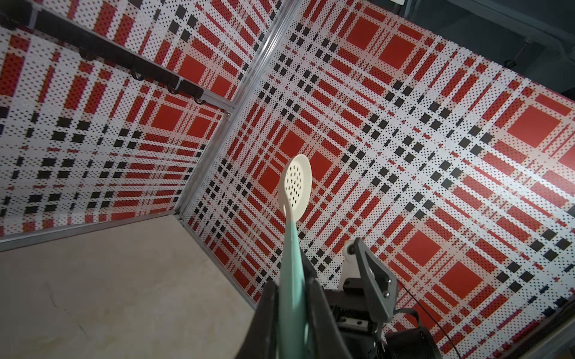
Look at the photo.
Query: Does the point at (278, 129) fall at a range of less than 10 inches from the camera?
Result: no
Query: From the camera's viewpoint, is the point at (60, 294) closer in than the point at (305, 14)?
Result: yes
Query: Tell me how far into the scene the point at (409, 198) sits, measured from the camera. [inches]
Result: 22.3
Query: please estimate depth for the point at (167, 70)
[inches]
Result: 18.6
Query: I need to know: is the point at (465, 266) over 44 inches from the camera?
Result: no
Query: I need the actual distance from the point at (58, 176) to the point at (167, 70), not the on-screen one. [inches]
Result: 13.7
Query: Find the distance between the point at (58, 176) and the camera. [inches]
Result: 18.7
